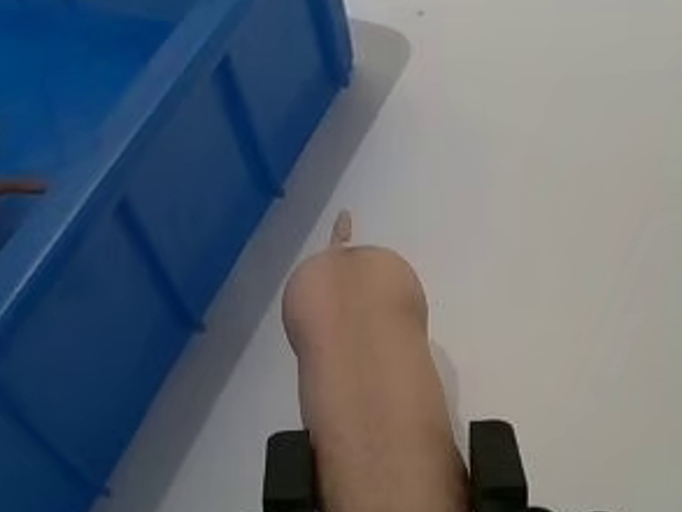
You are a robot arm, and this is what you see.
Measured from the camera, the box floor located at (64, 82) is 0.308 m away.
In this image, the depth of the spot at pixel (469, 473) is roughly 0.171 m.
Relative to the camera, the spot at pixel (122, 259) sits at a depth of 0.199 m.
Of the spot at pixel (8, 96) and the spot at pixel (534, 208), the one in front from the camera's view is the spot at pixel (534, 208).
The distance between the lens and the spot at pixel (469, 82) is 0.277 m.
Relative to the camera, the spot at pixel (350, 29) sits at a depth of 0.303 m.
